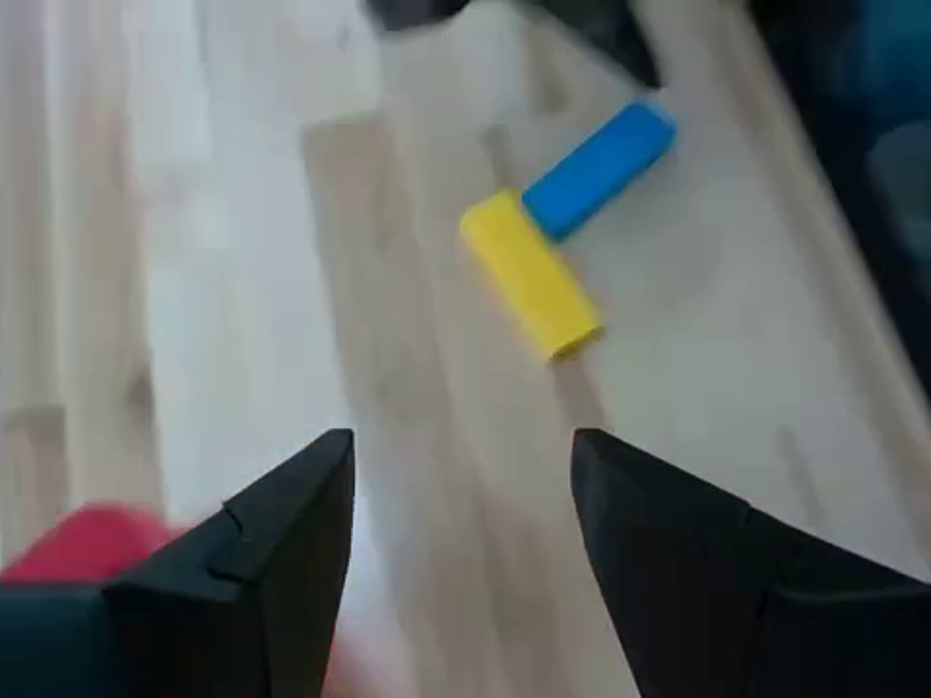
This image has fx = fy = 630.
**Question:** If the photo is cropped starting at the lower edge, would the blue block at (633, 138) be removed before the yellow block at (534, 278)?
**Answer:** No.

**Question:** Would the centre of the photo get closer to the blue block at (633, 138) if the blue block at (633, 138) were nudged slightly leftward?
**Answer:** Yes.

